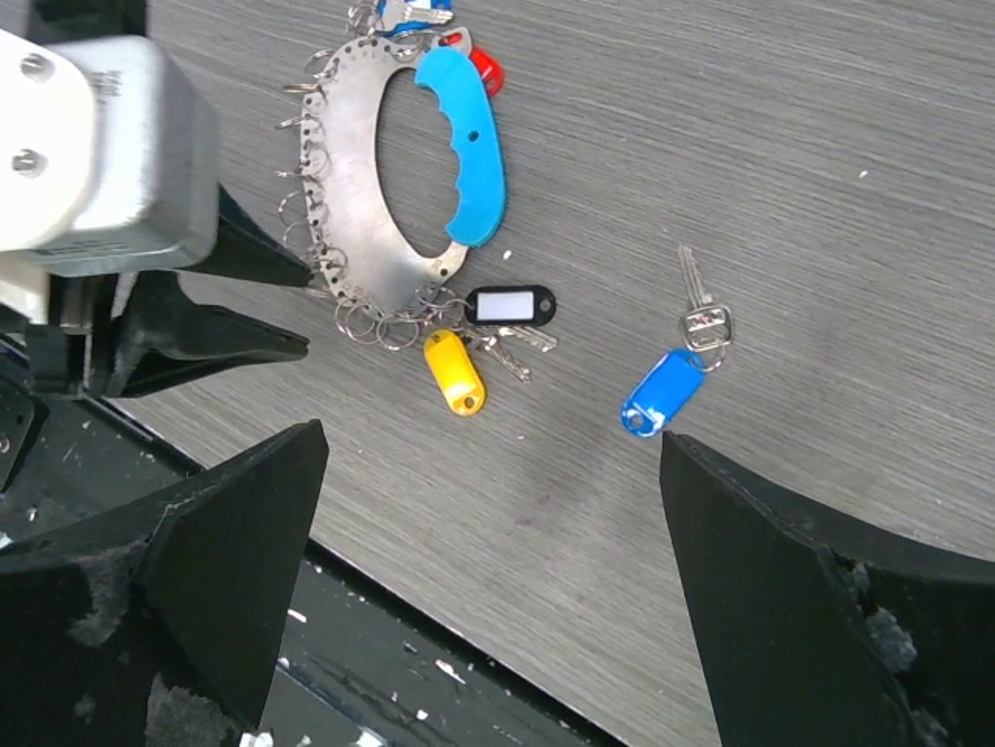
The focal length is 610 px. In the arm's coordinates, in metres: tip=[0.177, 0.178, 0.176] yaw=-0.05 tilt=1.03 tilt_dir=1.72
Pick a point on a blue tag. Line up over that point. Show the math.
Blue tag: pixel (664, 391)
Where the gripper would land: (595, 448)
Offset right in the image ≈ 0.034 m
Offset up in the image ≈ 0.028 m
Image right, in the arm's axes = (cos(yaw), sin(yaw)) = (cos(-0.05), sin(-0.05)) = (0.999, -0.050)
Image up, in the arm's axes = (-sin(yaw), cos(yaw)) = (0.050, 0.999)
Move = offset right * image right + offset up * image up = 0.034 * (0.999, -0.050) + 0.028 * (0.050, 0.999) = (0.035, 0.026) m
New position = tip + move = (0.177, 0.178) + (0.035, 0.026) = (0.212, 0.204) m
Length of the move = sqrt(0.035^2 + 0.026^2) = 0.044 m
Already lined up (within 0.02 m)? 0.044 >= 0.02, so no
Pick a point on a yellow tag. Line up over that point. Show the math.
Yellow tag: pixel (454, 374)
Where the gripper would land: (595, 448)
Offset right in the image ≈ -0.072 m
Offset up in the image ≈ 0.038 m
Image right, in the arm's axes = (cos(yaw), sin(yaw)) = (cos(-0.05), sin(-0.05)) = (0.999, -0.050)
Image up, in the arm's axes = (-sin(yaw), cos(yaw)) = (0.050, 0.999)
Move = offset right * image right + offset up * image up = -0.072 * (0.999, -0.050) + 0.038 * (0.050, 0.999) = (-0.070, 0.042) m
New position = tip + move = (0.177, 0.178) + (-0.070, 0.042) = (0.107, 0.220) m
Length of the move = sqrt((-0.070)^2 + 0.042^2) = 0.082 m
Already lined up (within 0.02 m)? 0.082 >= 0.02, so no
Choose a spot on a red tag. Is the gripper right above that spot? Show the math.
Red tag: pixel (487, 70)
Where the gripper would land: (595, 448)
Offset right in the image ≈ -0.055 m
Offset up in the image ≈ 0.205 m
Image right, in the arm's axes = (cos(yaw), sin(yaw)) = (cos(-0.05), sin(-0.05)) = (0.999, -0.050)
Image up, in the arm's axes = (-sin(yaw), cos(yaw)) = (0.050, 0.999)
Move = offset right * image right + offset up * image up = -0.055 * (0.999, -0.050) + 0.205 * (0.050, 0.999) = (-0.045, 0.208) m
New position = tip + move = (0.177, 0.178) + (-0.045, 0.208) = (0.132, 0.386) m
Length of the move = sqrt((-0.045)^2 + 0.208^2) = 0.213 m
Lined up (within 0.02 m)? 0.213 >= 0.02, so no
